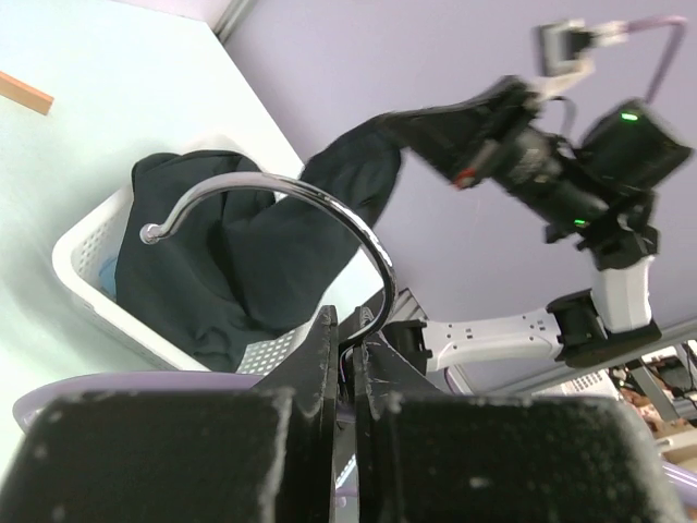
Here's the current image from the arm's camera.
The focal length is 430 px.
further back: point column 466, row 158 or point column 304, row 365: Point column 466, row 158.
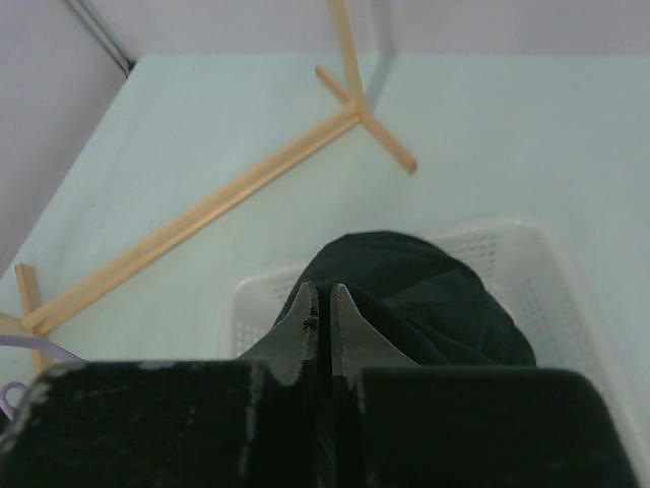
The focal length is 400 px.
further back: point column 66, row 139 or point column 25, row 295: Point column 66, row 139.
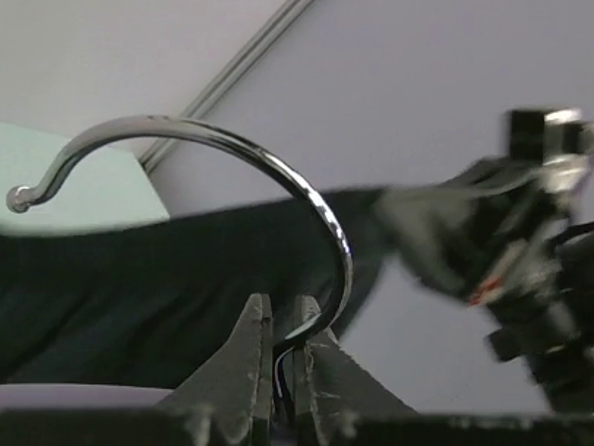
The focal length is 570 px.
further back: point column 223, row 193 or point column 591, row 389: Point column 223, row 193.
